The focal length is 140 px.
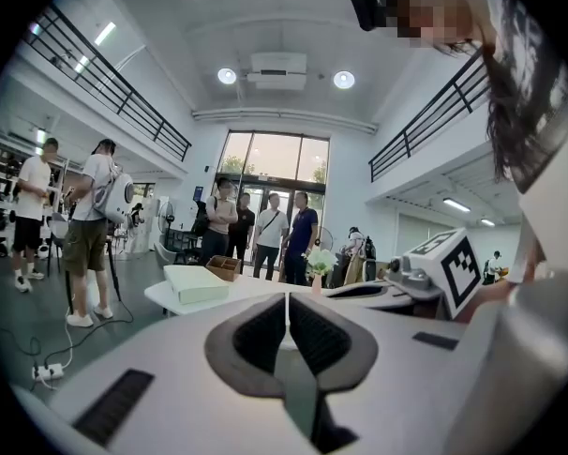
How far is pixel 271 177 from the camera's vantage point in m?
4.00

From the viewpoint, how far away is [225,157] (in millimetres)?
4192

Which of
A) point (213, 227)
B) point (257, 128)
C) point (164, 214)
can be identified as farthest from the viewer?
point (257, 128)

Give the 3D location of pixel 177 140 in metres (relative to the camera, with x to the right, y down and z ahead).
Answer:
(-3.330, -2.702, 3.344)

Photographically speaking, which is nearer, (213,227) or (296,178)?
(213,227)

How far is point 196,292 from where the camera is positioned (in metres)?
0.51

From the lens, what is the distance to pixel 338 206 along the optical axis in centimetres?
367.1

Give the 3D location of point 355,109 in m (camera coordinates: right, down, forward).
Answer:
(2.328, -3.831, 3.442)

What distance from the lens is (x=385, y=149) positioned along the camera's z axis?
112.57 inches

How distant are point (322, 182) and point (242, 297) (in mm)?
4002

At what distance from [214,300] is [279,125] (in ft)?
16.03

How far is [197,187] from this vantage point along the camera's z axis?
383.0cm

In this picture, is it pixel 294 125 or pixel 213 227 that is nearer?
pixel 213 227

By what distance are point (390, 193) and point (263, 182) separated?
132.12 inches

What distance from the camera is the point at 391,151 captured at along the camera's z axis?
2672mm

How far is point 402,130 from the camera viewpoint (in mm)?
2119

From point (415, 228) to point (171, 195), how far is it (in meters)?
7.94

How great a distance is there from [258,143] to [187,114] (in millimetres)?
2715

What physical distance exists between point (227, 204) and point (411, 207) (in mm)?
5091

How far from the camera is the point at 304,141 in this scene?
13.557 feet

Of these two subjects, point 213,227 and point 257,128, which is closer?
point 213,227

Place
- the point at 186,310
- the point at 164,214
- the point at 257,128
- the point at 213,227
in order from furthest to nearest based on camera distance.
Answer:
1. the point at 257,128
2. the point at 164,214
3. the point at 213,227
4. the point at 186,310

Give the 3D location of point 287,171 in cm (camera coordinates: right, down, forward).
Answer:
(9.8, -170.2, 407.3)
